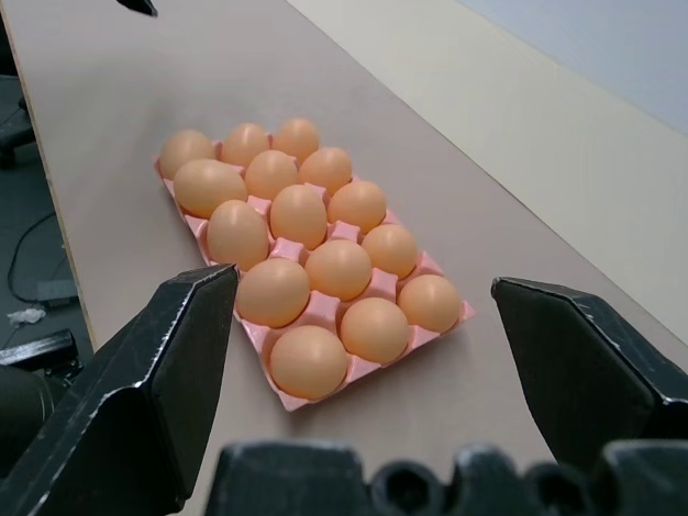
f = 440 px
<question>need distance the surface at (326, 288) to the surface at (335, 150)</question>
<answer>About 134 mm</answer>
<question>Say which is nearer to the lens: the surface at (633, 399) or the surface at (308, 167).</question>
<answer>The surface at (633, 399)</answer>
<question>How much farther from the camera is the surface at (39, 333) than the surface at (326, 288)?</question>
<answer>About 760 mm</answer>
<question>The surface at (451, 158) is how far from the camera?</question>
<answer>About 462 mm</answer>
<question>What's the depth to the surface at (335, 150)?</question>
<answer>About 347 mm</answer>
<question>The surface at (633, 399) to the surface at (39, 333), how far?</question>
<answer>About 1243 mm</answer>
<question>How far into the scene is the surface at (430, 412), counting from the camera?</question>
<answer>About 254 mm</answer>
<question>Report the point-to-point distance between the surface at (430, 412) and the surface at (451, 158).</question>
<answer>About 292 mm</answer>
